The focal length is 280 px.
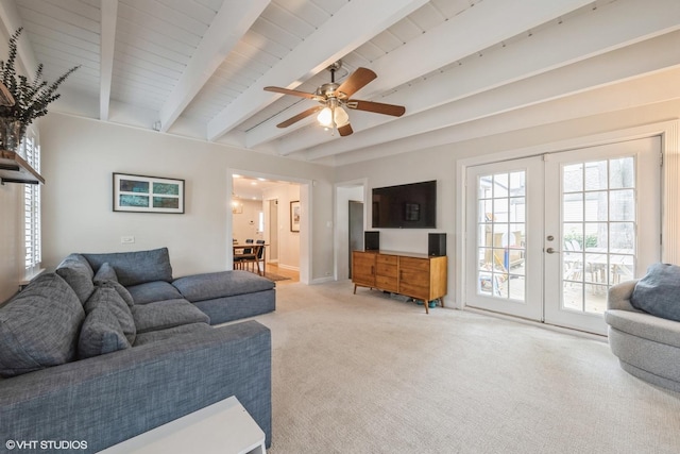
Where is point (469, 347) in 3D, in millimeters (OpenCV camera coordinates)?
(1300, 1209, 2799)

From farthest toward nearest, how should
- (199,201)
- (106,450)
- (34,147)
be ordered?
(199,201) → (34,147) → (106,450)

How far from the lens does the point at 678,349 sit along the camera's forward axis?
2.00 meters

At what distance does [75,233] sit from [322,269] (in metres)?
3.91

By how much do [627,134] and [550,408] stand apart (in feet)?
9.12

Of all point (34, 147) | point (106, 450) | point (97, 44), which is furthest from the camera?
point (34, 147)

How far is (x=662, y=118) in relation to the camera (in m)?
2.65

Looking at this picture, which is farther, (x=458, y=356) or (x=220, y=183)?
(x=220, y=183)

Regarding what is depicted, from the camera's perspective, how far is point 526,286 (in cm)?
351

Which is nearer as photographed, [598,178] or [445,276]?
[598,178]

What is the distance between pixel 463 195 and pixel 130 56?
4.17 m

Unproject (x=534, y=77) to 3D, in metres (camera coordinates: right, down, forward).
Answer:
(1.92, -1.48, 2.74)

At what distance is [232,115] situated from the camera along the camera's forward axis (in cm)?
358

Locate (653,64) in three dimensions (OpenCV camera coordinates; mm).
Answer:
(2486, -1287, 2201)

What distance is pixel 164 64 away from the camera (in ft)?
8.99

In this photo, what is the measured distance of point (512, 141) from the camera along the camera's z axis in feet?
11.7

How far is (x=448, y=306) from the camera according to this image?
416 cm

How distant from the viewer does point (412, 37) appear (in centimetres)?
231

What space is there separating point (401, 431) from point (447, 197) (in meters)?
3.29

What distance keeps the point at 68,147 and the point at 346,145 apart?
3714mm

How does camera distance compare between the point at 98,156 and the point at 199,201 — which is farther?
the point at 199,201

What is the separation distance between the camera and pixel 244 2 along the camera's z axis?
1743 mm

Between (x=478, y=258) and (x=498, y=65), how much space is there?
2477mm
